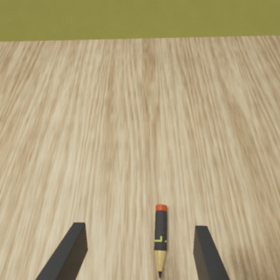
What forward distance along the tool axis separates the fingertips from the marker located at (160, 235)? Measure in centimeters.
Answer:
About 13.6 cm, forward only.
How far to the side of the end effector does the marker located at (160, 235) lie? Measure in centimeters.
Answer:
Should be 1.7 cm to the right.
